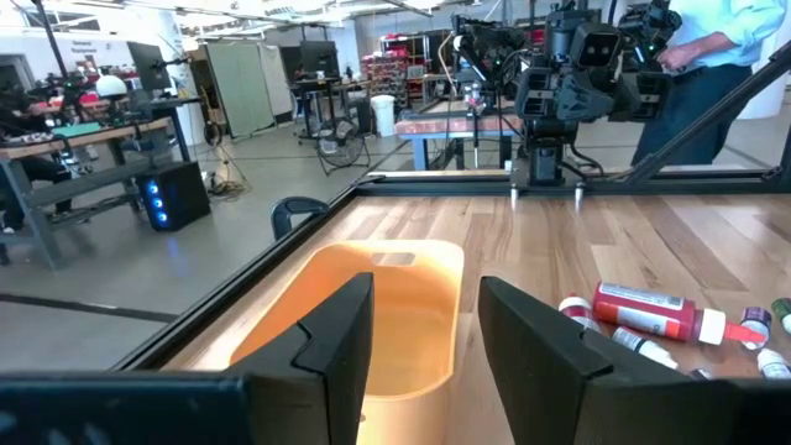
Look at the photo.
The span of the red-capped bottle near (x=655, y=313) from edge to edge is 0.035 m.
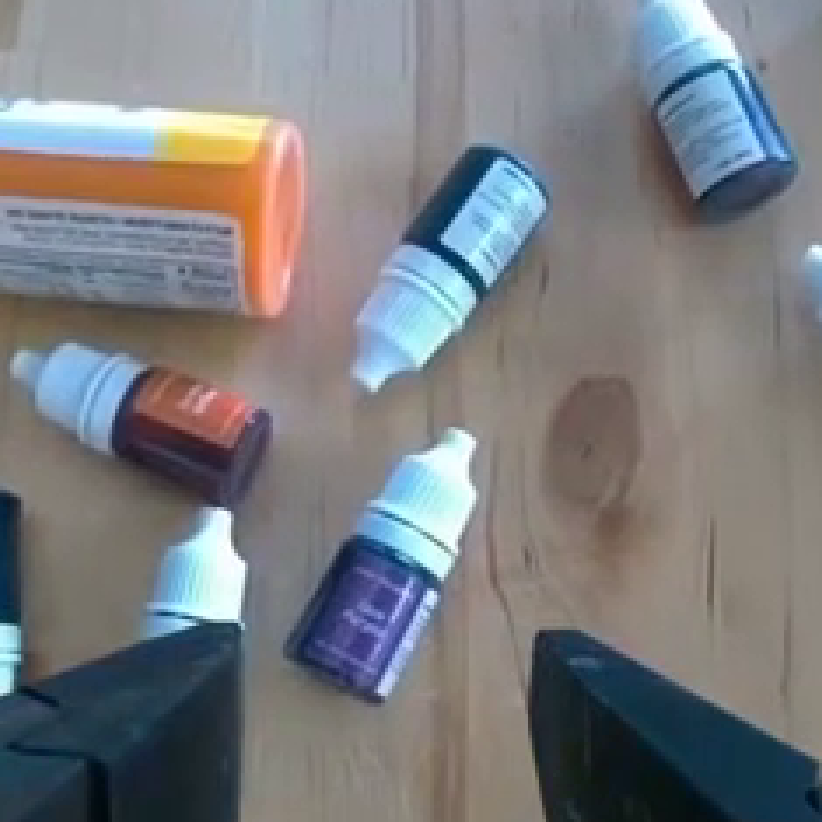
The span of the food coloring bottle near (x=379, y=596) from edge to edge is 0.017 m.
